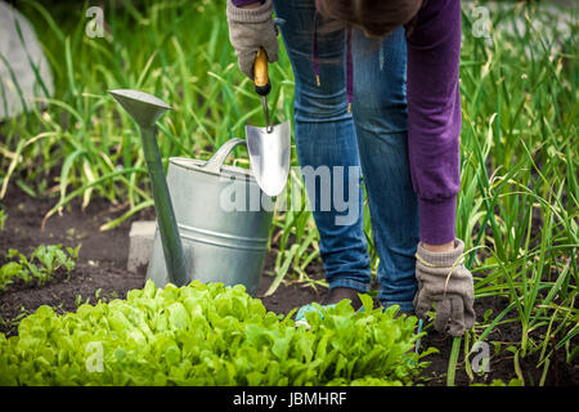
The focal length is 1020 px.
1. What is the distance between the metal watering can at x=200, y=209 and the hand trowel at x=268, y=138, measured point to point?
Taking depth into account, the metal watering can at x=200, y=209 and the hand trowel at x=268, y=138 are 0.21 meters apart.
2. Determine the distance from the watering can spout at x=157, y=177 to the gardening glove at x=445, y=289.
From the watering can spout at x=157, y=177 to the gardening glove at x=445, y=289 it is 0.54 meters.
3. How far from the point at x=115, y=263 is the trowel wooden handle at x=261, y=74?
Going straight from the trowel wooden handle at x=261, y=74 to the point at x=115, y=263 covers 0.71 meters.
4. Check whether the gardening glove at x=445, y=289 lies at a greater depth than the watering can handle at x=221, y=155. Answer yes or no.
No
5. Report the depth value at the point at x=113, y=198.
The depth at the point at x=113, y=198 is 2.57 meters.
